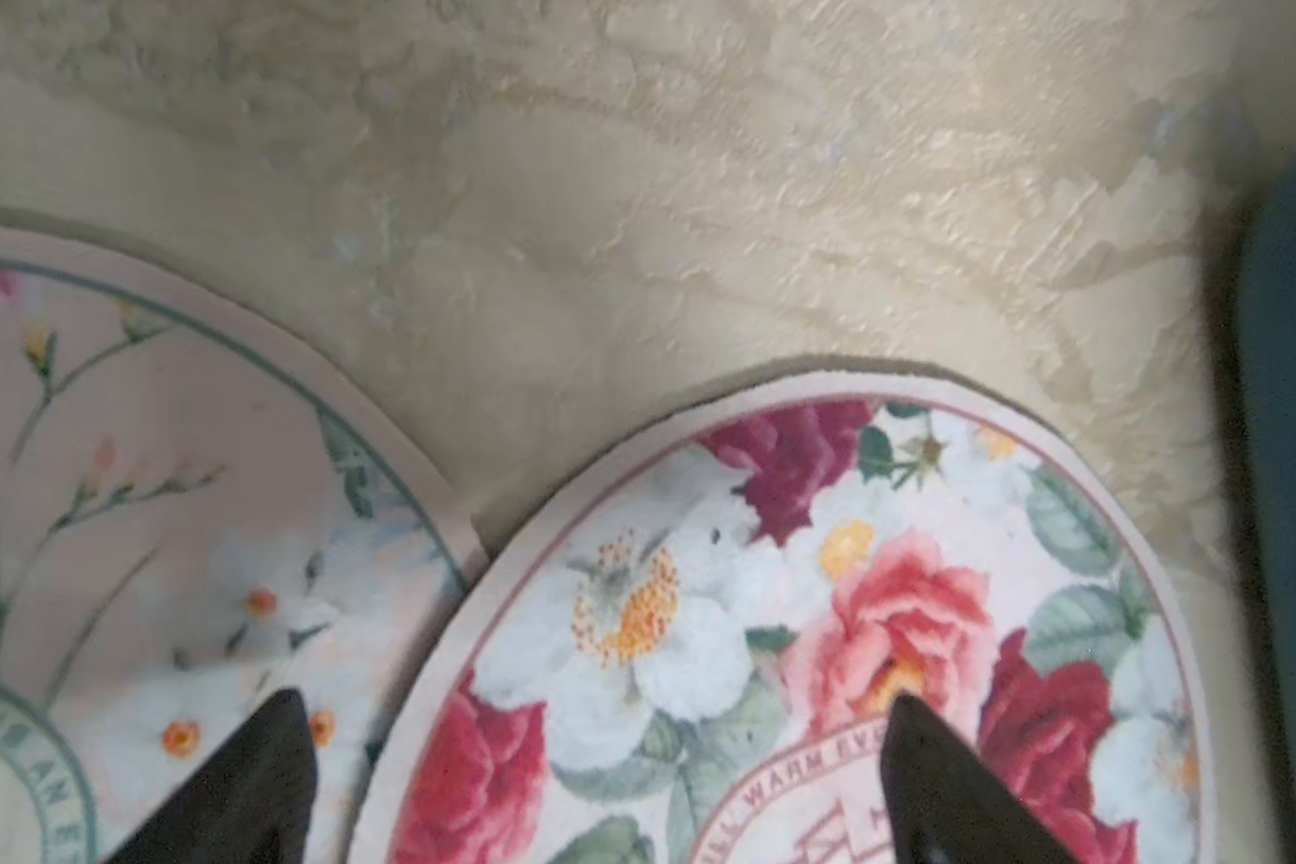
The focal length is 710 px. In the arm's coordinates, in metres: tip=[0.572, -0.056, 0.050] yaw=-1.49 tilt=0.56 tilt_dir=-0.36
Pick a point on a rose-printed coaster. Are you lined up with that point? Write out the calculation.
Rose-printed coaster: at (850, 540)
Where the gripper would land: (594, 667)
Error right in the picture ≈ 0.048 m
Error up in the picture ≈ 0.016 m
Picture right, in the arm's axes = (cos(yaw), sin(yaw)) = (cos(-1.49), sin(-1.49)) = (0.081, -0.997)
Picture up, in the arm's axes = (-sin(yaw), cos(yaw)) = (0.997, 0.081)
Move = error right × picture right + error up × picture up = 0.048 × (0.081, -0.997) + 0.016 × (0.997, 0.081) = (0.020, -0.047) m
Goal = tip + move = (0.572, -0.056) + (0.020, -0.047) = (0.592, -0.103) m
Length of the move = √(0.020² + (-0.047)²) = 0.051 m
Lined up (within 0.02 m)? 0.051 ≥ 0.02, so no
